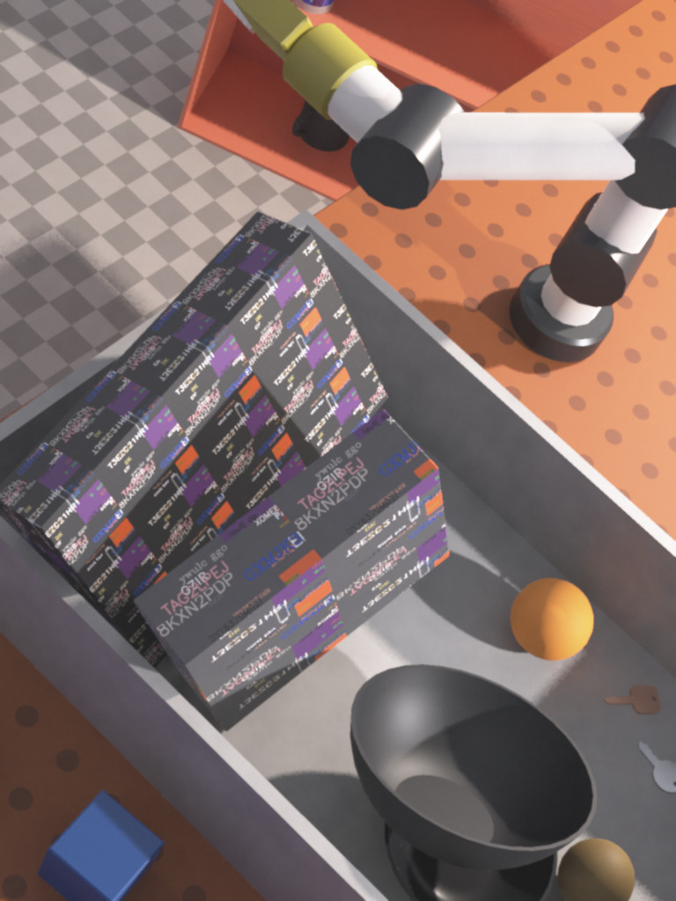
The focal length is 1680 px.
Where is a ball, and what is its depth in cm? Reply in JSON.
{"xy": [596, 872], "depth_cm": 121.9}
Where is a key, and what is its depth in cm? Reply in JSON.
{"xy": [639, 699], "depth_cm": 136.8}
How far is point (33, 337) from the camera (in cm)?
244.9
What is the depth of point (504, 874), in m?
1.252
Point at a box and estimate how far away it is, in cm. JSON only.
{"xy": [196, 423], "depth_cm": 116.8}
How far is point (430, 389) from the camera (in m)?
1.394
